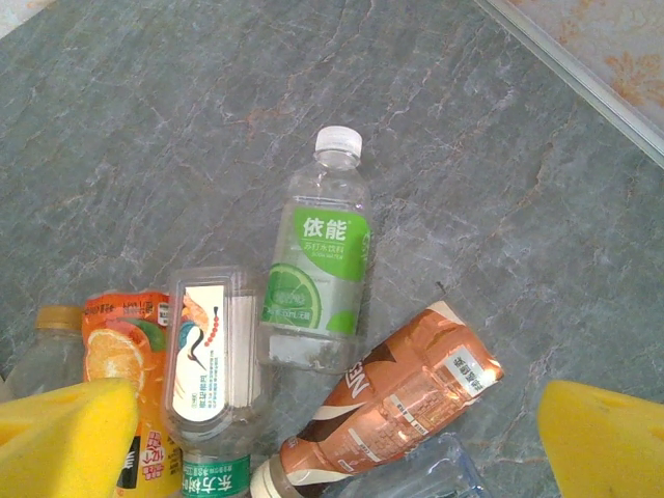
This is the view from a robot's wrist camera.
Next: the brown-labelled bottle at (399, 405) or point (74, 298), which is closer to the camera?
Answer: Should be the brown-labelled bottle at (399, 405).
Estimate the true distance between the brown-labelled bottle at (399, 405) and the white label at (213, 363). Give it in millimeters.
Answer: Approximately 108 millimeters.
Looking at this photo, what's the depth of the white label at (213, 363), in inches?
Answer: I'd estimate 9.2 inches.
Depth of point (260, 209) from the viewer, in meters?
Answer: It's roughly 0.319 meters from the lens.
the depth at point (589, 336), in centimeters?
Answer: Looks like 25.8 centimeters.
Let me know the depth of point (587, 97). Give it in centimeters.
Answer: I'd estimate 29.8 centimeters.
